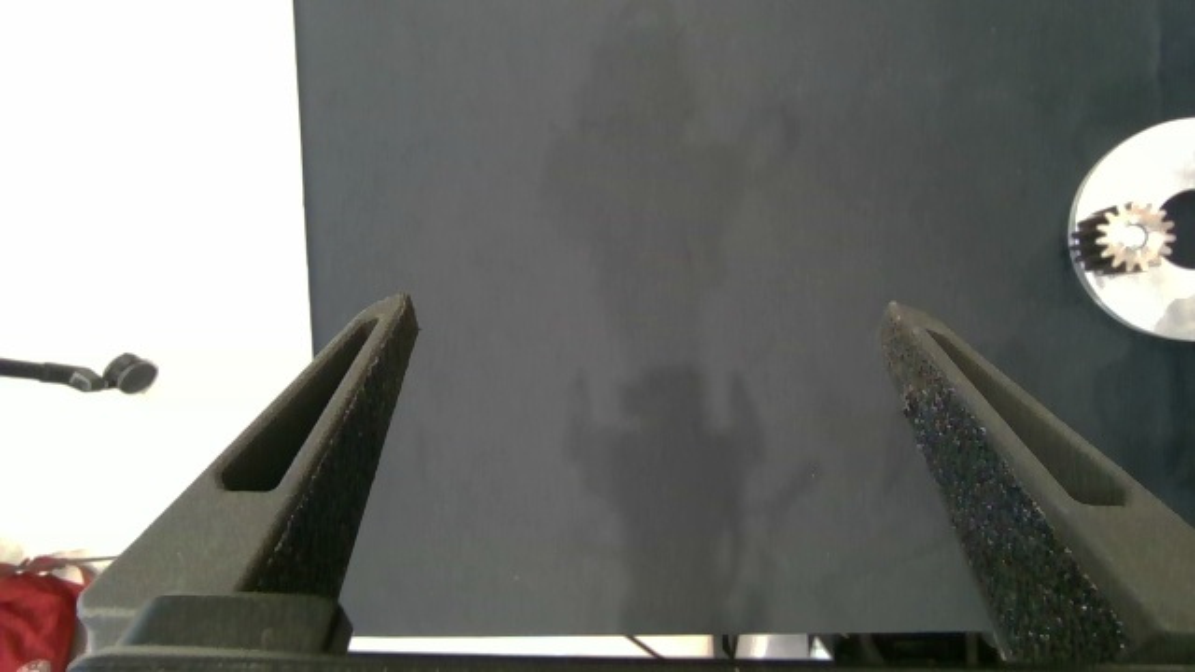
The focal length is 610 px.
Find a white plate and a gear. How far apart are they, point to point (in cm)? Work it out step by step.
White plate: pixel (1167, 299), depth ≈ 38.3 cm
Gear: pixel (1134, 236), depth ≈ 36.4 cm
Gap in the image plane ≈ 5.3 cm
Depth gap = 38.3 - 36.4 = 1.9 cm
Distance = sqrt(gap in the image plane^2 + depth gap^2) = sqrt(5.3^2 + 1.9^2) = 5.6 cm
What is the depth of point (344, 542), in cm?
8.8
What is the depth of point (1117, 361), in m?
0.396
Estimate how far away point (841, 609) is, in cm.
41.2
